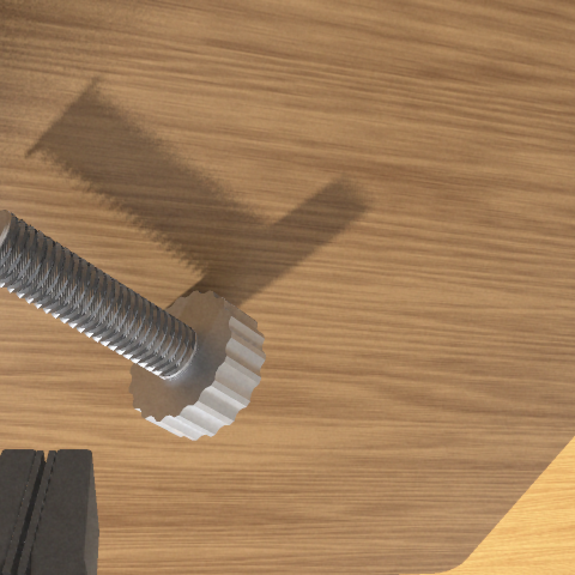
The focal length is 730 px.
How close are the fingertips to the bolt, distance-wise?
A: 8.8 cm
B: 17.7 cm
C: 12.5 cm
A: 8.8 cm
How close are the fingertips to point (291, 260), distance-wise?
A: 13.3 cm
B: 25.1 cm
A: 13.3 cm
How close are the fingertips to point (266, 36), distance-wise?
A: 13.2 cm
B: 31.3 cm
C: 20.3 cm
A: 13.2 cm
